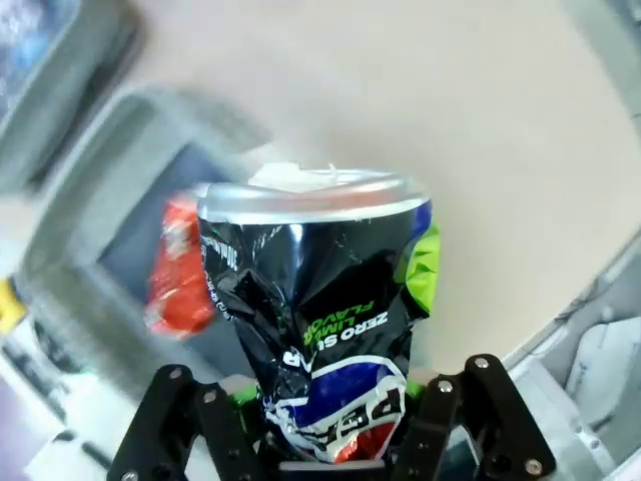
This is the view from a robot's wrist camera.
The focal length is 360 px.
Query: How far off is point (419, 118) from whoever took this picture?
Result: approx. 27 centimeters
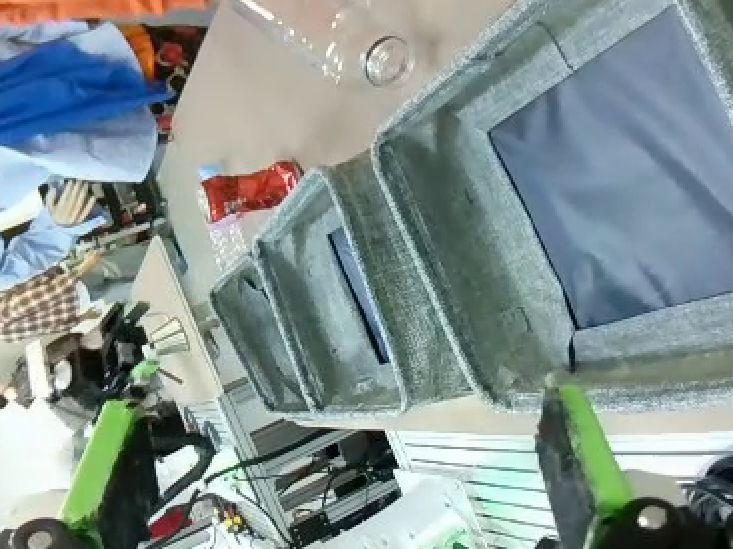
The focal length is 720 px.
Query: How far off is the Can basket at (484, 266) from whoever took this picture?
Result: approx. 54 centimeters
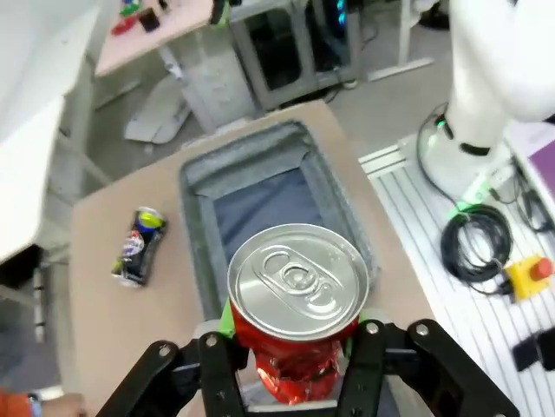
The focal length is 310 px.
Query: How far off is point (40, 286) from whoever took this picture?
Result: approx. 162 centimeters
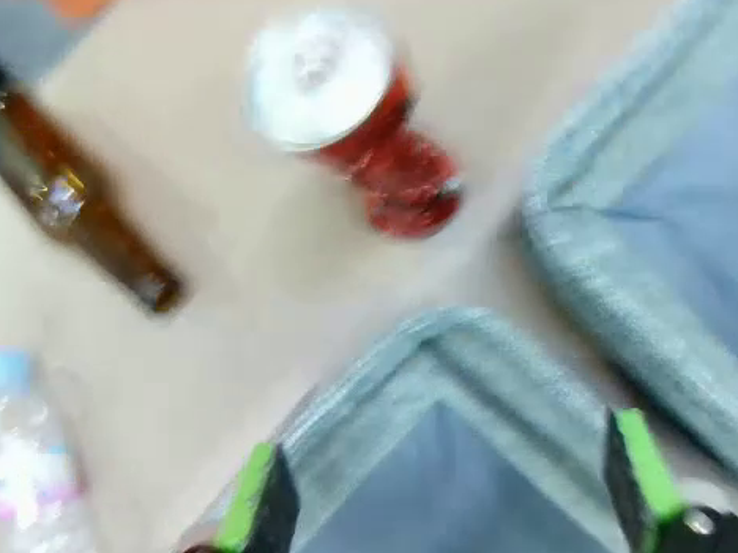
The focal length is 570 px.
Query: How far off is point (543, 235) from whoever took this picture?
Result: approx. 19 centimeters
